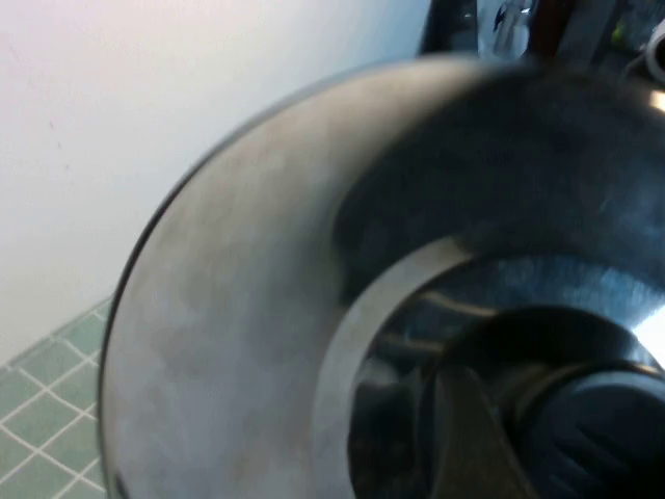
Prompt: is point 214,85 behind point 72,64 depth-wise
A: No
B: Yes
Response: B

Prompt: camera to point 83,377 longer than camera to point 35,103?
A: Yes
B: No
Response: A

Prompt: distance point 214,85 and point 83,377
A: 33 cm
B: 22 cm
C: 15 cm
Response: A

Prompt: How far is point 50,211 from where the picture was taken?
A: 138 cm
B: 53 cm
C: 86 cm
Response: B

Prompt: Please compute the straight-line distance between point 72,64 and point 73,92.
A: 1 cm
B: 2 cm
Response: B

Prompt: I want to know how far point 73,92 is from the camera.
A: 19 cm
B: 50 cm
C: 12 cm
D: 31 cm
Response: B

